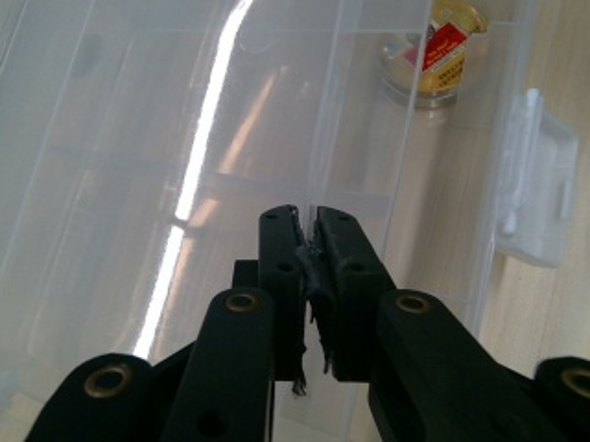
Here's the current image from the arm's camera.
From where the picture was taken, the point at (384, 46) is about 30.5 cm away.
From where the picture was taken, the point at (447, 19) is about 27.0 cm away.
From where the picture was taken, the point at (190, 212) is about 31.4 cm away.
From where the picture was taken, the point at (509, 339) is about 23.8 cm away.
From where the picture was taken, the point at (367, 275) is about 8.2 cm away.
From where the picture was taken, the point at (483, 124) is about 27.2 cm away.
